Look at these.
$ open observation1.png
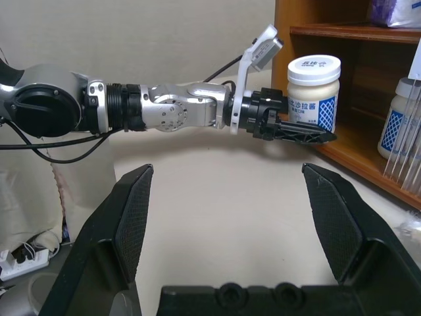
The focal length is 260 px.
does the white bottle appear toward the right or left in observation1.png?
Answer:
Right
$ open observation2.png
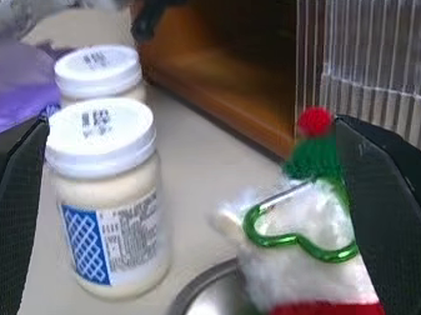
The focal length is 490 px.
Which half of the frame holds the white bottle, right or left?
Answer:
Left
